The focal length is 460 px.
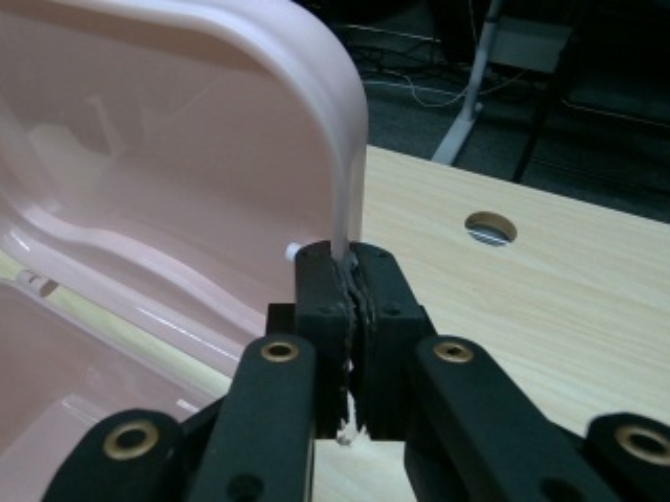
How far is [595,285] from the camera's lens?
0.415m

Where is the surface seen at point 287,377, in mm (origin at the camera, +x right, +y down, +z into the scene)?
(-7, 18, 63)

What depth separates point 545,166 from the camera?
1.623 meters

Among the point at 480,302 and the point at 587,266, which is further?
the point at 587,266

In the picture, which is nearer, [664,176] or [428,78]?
[664,176]

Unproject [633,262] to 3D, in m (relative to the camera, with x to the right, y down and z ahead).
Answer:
(0.273, 0.011, 0.437)

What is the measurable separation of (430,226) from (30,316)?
1.142 feet

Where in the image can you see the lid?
(172, 157)

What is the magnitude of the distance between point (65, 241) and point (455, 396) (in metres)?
0.237

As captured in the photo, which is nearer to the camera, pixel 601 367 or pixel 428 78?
pixel 601 367

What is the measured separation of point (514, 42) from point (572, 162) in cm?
45.7

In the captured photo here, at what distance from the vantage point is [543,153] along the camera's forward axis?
1.670 meters

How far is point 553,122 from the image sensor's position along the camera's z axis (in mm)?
1816

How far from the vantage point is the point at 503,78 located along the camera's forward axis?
1821mm

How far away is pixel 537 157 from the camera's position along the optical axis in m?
1.658

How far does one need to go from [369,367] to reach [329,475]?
9.75 inches

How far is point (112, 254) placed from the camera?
228mm

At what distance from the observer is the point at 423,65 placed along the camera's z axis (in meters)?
2.114
